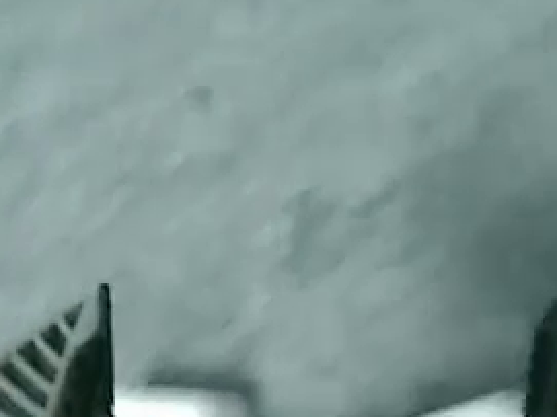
does the camera sit more than 40 centimetres from pixel [516, 124]
A. No B. Yes
A
What is the direct line distance between pixel [516, 124] and pixel [218, 243]?
A. 4 centimetres B. 7 centimetres
B
Quick sanity check: pixel [543, 29] more than 8 centimetres out from the camera?
A. Yes B. No
A
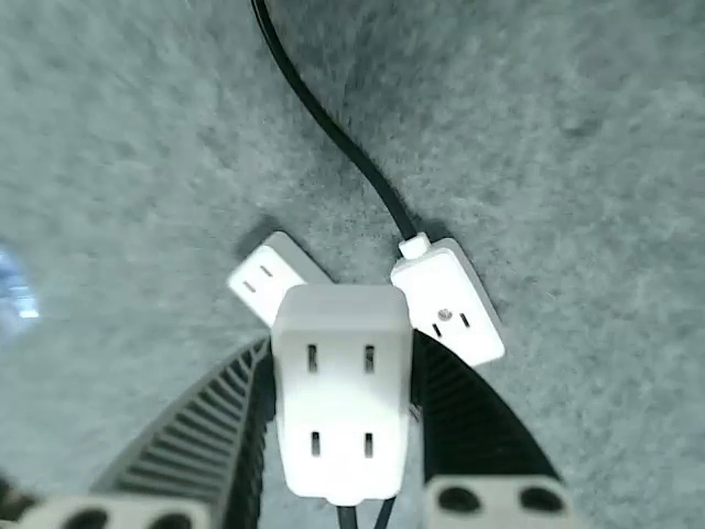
does the camera sit more than 48 centimetres from pixel [215, 320]
A. No B. Yes
A
What is the direct line distance between pixel [41, 126] and the white outlet socket near [340, 397]?
A. 20 centimetres B. 9 centimetres C. 14 centimetres D. 6 centimetres
A
Quick sanity check: the white outlet socket near [340, 397] more than 5 centimetres out from the camera?
A. No B. Yes
B
